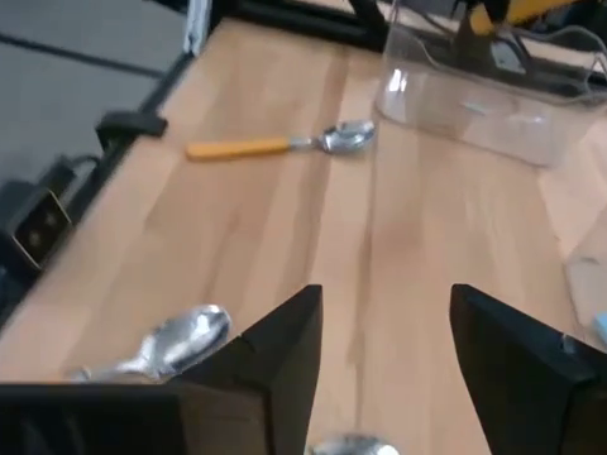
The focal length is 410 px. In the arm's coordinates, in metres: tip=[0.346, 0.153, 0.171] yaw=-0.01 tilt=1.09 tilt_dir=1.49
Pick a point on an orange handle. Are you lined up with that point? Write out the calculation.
Orange handle: at (221, 151)
Spot straight below the gripper: below the image
Error right in the image ≈ -0.110 m
Error up in the image ≈ 0.249 m
Image right, in the arm's axes = (cos(yaw), sin(yaw)) = (cos(-0.01), sin(-0.01)) = (1.000, -0.010)
Image up, in the arm's axes = (-sin(yaw), cos(yaw)) = (0.010, 1.000)
Move = error right × image right + error up × image up = -0.110 × (1.000, -0.010) + 0.249 × (0.010, 1.000) = (-0.108, 0.250) m
Goal = tip + move = (0.346, 0.153) + (-0.108, 0.250) = (0.238, 0.403) m
Length of the move = √((-0.108)² + 0.250²) = 0.272 m
Lined up (within 0.02 m)? 0.272 ≥ 0.02, so no
